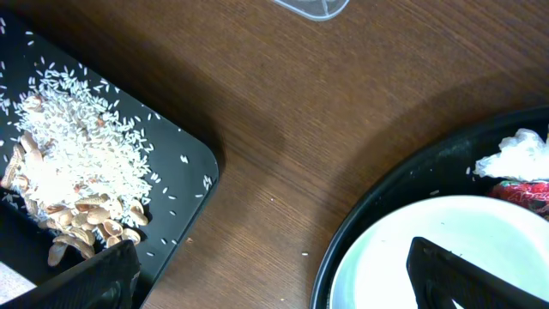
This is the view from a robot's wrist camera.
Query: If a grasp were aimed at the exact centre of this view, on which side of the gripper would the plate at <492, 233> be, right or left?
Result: right
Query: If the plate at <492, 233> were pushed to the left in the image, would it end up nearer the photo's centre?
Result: yes
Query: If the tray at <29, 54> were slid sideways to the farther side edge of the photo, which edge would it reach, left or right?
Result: right
